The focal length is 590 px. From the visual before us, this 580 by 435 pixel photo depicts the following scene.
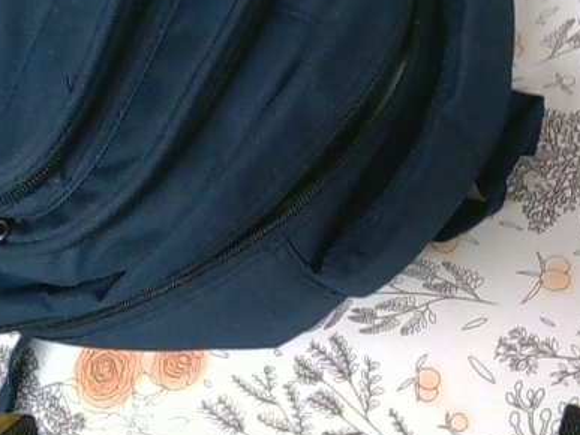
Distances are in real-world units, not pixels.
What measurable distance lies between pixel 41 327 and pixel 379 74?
0.564ft

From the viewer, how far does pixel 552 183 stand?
253mm

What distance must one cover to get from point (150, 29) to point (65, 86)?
0.04 m

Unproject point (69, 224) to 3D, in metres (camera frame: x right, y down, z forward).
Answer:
(-0.079, 0.002, 0.209)

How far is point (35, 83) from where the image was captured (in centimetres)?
19.9

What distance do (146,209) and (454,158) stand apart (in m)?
0.11

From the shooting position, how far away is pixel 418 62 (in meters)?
0.21

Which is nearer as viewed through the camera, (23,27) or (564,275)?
(23,27)

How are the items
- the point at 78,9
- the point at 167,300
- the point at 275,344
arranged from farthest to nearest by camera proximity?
the point at 275,344
the point at 167,300
the point at 78,9

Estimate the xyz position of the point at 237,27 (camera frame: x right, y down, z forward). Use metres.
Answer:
(-0.018, -0.064, 0.198)

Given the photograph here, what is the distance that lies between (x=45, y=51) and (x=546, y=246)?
0.21 m

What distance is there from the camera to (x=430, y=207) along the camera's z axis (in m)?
0.21

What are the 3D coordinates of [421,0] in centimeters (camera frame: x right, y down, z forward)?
(5.0, -8.2, 22.1)

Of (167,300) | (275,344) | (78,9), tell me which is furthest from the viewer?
(275,344)

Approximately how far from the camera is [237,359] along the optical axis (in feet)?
0.91

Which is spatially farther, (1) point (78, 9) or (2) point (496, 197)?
(2) point (496, 197)

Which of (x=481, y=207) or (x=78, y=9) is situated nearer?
(x=78, y=9)

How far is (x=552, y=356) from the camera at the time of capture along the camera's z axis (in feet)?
0.75

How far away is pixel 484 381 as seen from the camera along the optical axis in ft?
0.77

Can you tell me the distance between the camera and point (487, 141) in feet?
0.72

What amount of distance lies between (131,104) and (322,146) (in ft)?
0.22

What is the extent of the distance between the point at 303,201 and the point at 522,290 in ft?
0.34

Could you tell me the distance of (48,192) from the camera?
20.4 cm
